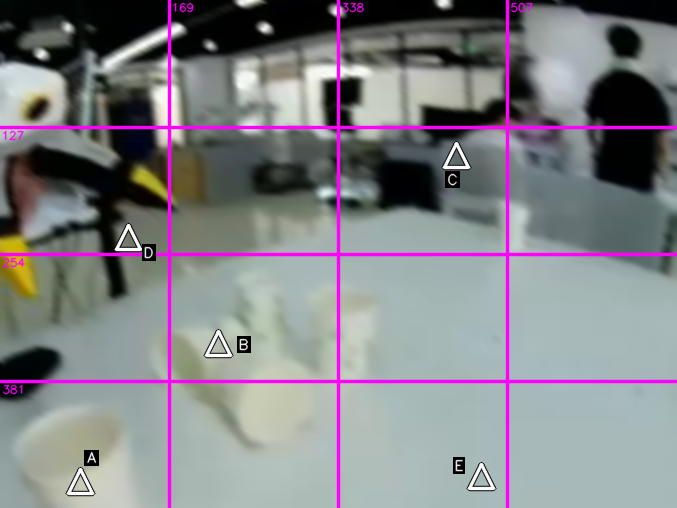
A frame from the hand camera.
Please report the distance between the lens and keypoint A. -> It's about 18.4 cm away.
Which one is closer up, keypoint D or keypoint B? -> Keypoint B sits closer.
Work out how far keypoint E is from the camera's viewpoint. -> 31.3 cm from the camera.
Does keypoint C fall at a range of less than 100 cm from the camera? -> no
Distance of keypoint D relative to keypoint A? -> 447.2 cm
